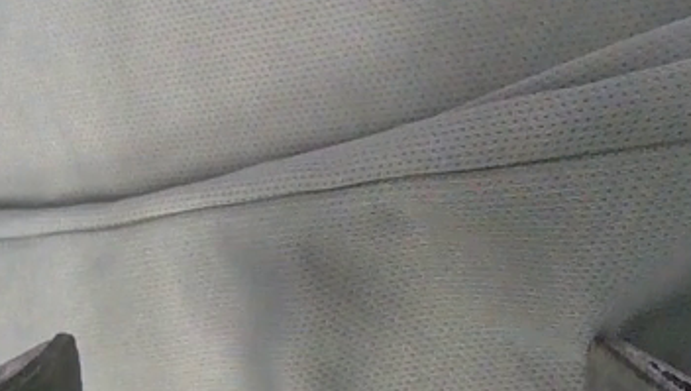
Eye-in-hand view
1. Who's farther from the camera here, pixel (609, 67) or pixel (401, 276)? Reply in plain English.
Depth comparison of pixel (609, 67) and pixel (401, 276): the farther is pixel (401, 276).
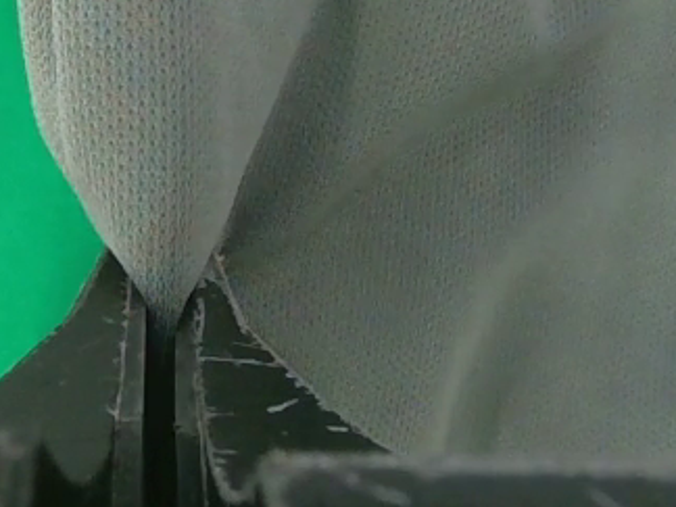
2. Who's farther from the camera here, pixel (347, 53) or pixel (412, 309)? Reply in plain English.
Depth comparison of pixel (347, 53) and pixel (412, 309): the farther is pixel (412, 309).
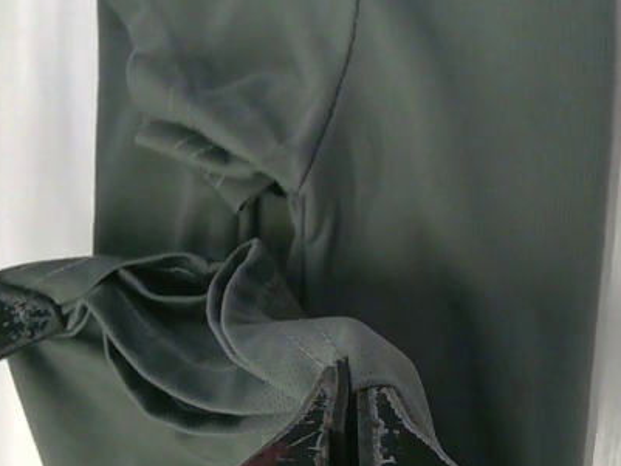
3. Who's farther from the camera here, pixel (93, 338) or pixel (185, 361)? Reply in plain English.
Depth comparison of pixel (93, 338) and pixel (185, 361): the farther is pixel (93, 338).
